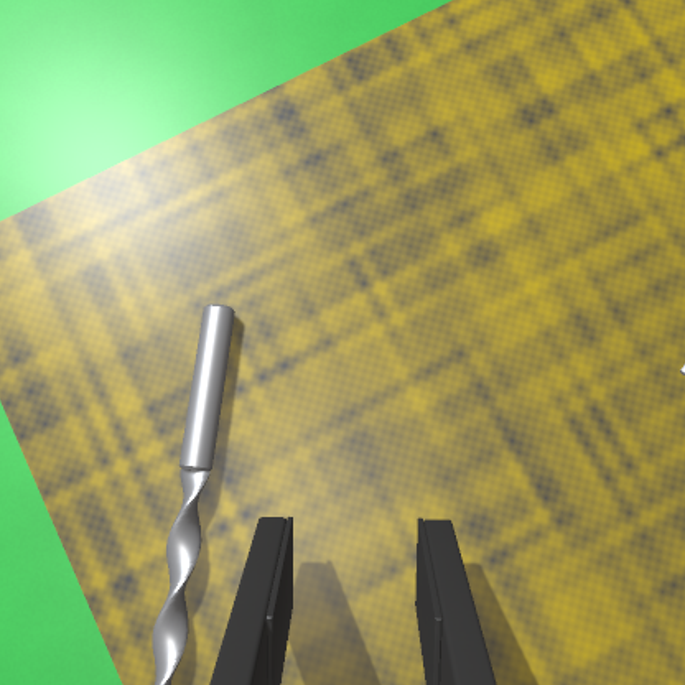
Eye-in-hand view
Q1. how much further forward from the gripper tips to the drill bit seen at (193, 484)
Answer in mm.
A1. Around 12 mm forward.

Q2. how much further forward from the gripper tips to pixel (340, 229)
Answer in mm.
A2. Around 42 mm forward.

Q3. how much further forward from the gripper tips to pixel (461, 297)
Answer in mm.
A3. Around 35 mm forward.

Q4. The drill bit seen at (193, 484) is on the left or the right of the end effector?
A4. Left!

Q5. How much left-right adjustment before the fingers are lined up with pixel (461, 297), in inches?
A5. My estimate is 1.0 in right.

